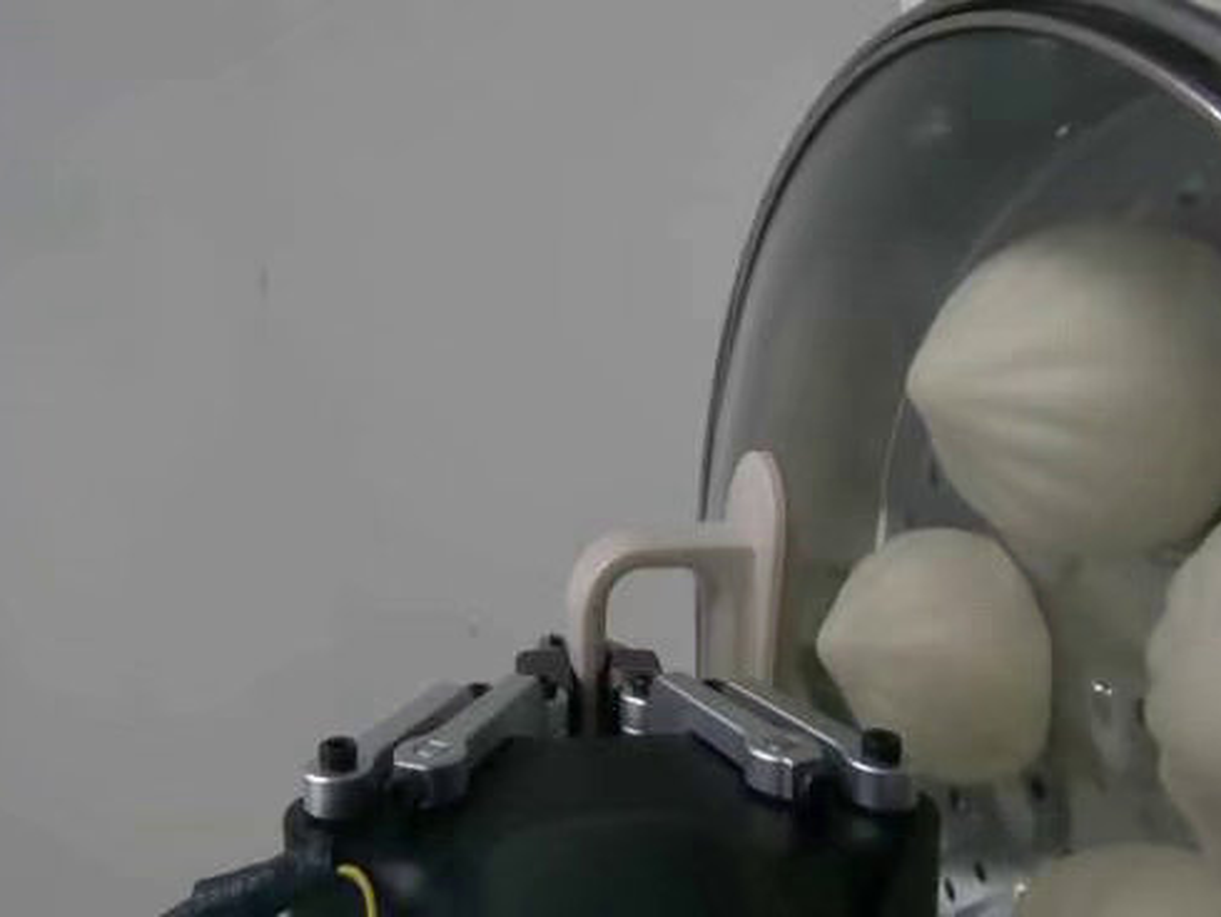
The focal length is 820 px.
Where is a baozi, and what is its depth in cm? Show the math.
Position in the image: (1085, 399)
Opposite edges: (1083, 225), (1083, 551)
Size in the image = 551 − 225 = 326 px
True size ≈ 7.1 cm
Distance = focal length × true size ÷ size in the image = 820 × 7.1 ÷ 326 = 17.9 cm
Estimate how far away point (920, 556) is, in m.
0.238
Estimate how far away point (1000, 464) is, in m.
0.181
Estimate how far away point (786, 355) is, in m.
0.290
